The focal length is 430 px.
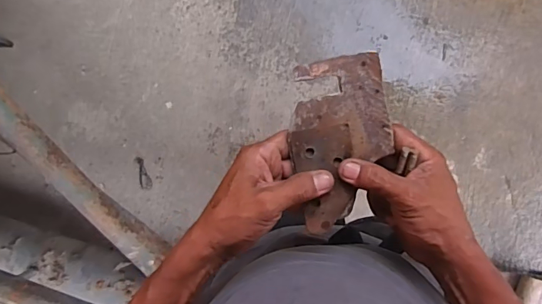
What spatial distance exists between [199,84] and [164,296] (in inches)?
45.43

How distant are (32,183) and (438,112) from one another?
1421 mm

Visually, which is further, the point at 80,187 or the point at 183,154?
the point at 183,154

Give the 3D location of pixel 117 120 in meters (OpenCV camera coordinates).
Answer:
(-0.530, -0.110, 1.490)

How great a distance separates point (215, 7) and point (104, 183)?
0.714m

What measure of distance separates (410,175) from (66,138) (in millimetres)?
1424

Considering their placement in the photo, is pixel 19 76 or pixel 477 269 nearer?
pixel 477 269

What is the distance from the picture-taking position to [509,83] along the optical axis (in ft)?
4.500

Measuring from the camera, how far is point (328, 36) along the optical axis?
55.96 inches

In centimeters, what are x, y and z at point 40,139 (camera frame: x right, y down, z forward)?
(-45.5, -2.5, 85.3)

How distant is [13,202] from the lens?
5.003ft

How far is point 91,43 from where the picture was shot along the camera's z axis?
1496 mm

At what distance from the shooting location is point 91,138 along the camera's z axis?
1.508 metres

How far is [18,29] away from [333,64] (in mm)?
1540

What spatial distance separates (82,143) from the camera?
1.516m

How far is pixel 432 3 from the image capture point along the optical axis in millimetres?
1381

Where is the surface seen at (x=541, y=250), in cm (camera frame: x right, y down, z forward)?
(86.3, 31.6, 138.2)

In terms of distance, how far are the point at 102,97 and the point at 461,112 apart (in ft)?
3.914

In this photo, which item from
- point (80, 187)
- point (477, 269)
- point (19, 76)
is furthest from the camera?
point (19, 76)

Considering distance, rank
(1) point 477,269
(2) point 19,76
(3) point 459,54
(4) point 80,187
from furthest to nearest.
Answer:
(2) point 19,76
(3) point 459,54
(4) point 80,187
(1) point 477,269

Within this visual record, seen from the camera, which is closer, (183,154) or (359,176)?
(359,176)

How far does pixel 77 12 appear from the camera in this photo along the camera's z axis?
4.977 feet

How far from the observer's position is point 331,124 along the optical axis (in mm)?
394
